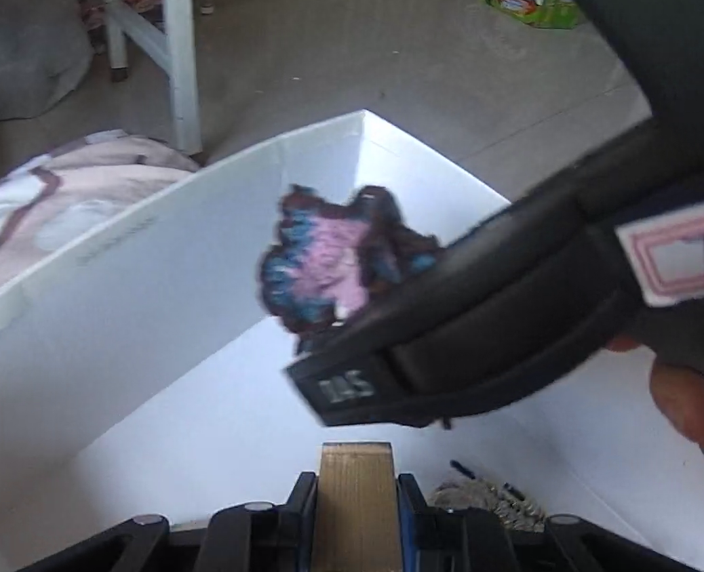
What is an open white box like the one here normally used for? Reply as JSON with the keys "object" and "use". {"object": "white box", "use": "storing things"}
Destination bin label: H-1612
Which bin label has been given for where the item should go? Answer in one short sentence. The item should go to the bin labelled H-1612.
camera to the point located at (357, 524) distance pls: The z-distance from the camera to the point located at (357, 524) is 116 mm.
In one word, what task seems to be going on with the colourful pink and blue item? Transferring
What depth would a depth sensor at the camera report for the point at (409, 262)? The camera sees the point at (409, 262) at a depth of 139 mm.
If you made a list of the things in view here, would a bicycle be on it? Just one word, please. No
